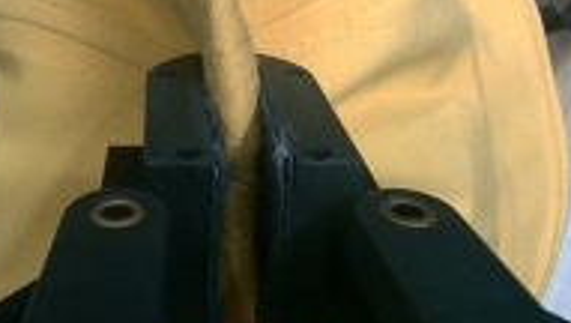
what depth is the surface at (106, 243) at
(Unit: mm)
67

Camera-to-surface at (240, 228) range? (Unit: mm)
95

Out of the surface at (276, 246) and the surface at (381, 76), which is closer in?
surface at (276, 246)

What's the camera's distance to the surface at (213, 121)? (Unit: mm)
93

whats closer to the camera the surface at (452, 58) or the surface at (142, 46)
surface at (142, 46)

